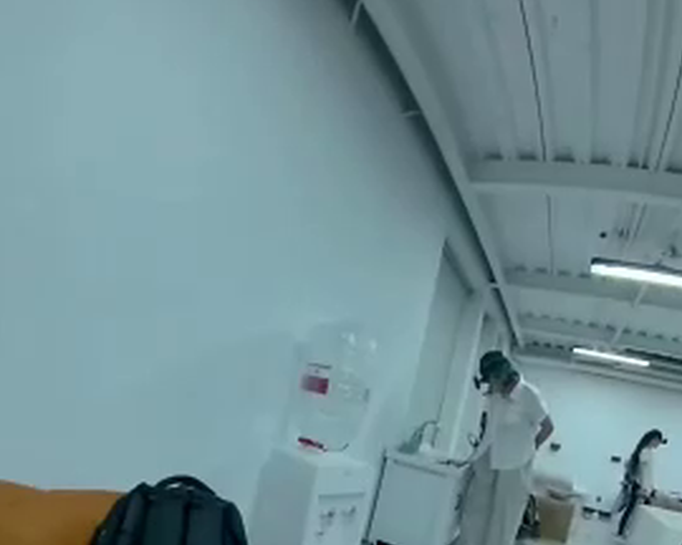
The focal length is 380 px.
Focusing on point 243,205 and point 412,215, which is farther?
point 412,215

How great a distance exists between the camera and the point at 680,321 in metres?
3.418

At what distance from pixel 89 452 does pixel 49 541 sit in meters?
0.302

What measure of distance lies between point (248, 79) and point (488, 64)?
4.309 feet

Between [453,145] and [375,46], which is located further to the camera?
[453,145]

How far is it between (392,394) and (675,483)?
14.994ft

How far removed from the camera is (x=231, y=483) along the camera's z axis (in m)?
1.206

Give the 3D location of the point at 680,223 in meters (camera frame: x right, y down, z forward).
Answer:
(2.261, -0.507, 2.135)

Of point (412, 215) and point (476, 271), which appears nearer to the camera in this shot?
point (412, 215)

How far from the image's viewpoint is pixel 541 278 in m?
3.813

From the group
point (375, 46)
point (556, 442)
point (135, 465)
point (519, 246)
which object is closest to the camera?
point (135, 465)

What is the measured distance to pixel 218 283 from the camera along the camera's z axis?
4.052 feet

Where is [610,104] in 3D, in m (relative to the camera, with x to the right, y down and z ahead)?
(1.385, -1.007, 1.840)

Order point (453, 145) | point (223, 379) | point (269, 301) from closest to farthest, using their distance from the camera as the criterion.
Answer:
point (223, 379) < point (269, 301) < point (453, 145)

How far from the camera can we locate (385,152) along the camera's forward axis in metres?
2.103

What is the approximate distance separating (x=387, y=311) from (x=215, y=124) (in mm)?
1338

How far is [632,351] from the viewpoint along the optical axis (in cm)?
398.6

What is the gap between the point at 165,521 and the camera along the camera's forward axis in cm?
62.6

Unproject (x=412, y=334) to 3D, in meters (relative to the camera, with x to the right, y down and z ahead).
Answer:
(0.468, 0.394, 2.471)

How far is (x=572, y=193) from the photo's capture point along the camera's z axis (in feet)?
7.594

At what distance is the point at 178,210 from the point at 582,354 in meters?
5.169

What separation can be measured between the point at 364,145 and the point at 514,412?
67.28 inches

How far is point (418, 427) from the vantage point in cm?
283.2
